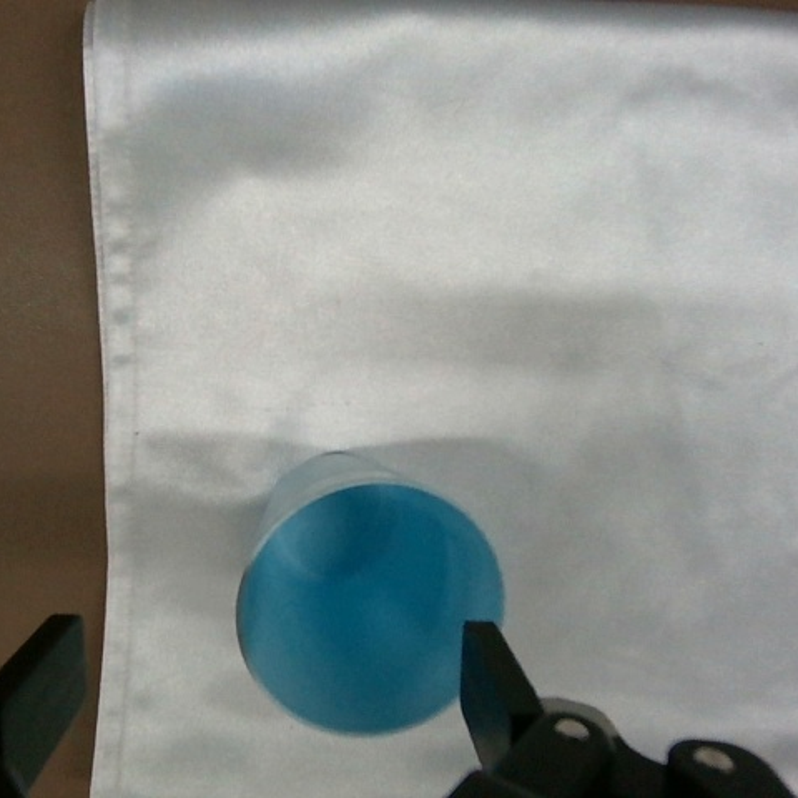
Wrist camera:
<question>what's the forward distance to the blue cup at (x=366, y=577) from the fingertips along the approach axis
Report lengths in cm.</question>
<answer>9.4 cm</answer>
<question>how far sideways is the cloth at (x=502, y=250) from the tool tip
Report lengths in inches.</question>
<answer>right by 3.3 in</answer>
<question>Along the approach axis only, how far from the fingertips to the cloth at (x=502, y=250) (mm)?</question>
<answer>94 mm</answer>
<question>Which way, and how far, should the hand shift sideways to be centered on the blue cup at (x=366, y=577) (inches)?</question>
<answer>right by 1.2 in</answer>
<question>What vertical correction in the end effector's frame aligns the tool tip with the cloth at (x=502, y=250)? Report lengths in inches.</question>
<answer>up by 4.5 in</answer>
